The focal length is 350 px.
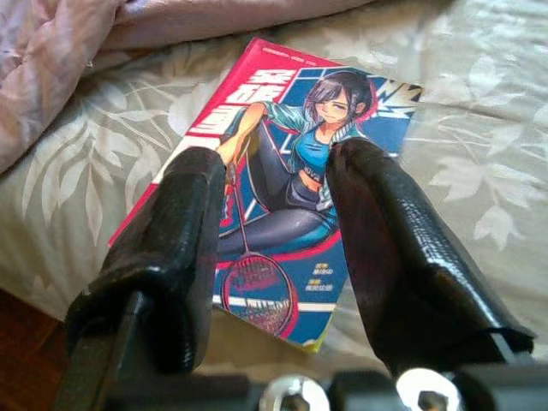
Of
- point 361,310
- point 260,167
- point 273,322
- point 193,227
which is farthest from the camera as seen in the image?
point 260,167

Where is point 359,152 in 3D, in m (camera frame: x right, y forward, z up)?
(0.021, 0.083, 0.012)

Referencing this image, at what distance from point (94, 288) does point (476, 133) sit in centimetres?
27.5

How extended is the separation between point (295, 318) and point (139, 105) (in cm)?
20.5

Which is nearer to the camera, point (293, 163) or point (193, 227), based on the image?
point (193, 227)

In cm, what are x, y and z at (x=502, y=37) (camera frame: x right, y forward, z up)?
(20.4, 30.0, 14.6)

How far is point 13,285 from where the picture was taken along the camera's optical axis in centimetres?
28.5

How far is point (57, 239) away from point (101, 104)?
112mm

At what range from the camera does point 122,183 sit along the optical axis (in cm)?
24.6

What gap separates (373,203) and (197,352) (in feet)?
0.162

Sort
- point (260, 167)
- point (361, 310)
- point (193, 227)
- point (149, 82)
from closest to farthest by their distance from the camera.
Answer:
point (193, 227) < point (361, 310) < point (260, 167) < point (149, 82)

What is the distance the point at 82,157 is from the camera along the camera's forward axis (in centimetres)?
25.7

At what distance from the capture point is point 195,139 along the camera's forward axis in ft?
0.809

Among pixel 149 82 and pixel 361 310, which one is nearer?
pixel 361 310

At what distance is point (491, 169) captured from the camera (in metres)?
0.239

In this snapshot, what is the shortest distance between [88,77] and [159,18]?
3.11 inches

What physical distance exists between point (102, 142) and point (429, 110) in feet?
0.834

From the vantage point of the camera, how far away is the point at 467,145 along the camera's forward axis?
0.249 m

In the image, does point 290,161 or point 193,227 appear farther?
point 290,161

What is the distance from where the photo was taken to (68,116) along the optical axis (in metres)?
0.270

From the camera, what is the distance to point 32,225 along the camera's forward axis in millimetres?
249

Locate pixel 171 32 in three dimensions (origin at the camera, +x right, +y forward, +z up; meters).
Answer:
(-0.084, 0.281, 0.140)

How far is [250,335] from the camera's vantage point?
0.656 feet
